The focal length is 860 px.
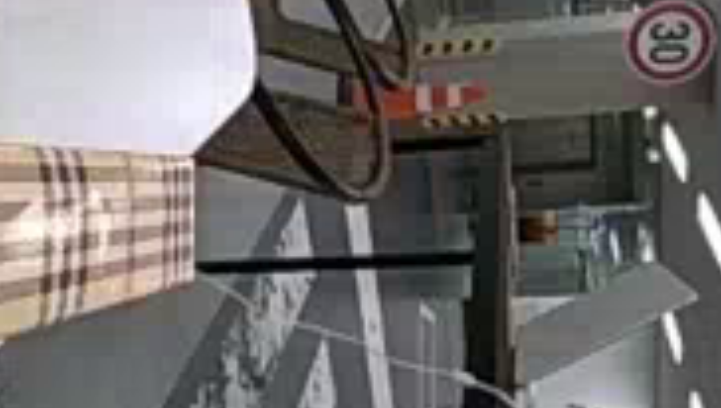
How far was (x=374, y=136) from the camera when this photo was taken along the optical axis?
5.208 ft

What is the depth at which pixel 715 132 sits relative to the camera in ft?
25.77

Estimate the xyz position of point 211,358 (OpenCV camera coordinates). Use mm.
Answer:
(-507, 523, 2889)

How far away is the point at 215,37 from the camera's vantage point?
1.777ft

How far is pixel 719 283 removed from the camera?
8.11 meters

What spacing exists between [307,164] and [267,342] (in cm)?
230.7

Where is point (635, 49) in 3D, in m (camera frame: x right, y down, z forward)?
(1.471, -0.835, 4.732)

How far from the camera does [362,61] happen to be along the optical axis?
168.7cm

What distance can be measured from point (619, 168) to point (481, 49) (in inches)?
176.63

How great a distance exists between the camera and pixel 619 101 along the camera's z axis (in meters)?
8.13

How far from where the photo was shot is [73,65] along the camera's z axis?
366 mm

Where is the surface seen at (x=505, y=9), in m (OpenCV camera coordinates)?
(1.736, -2.370, 10.604)

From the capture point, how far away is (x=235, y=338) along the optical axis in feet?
10.24

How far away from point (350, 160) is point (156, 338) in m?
1.25

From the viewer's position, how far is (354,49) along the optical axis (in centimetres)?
166.5
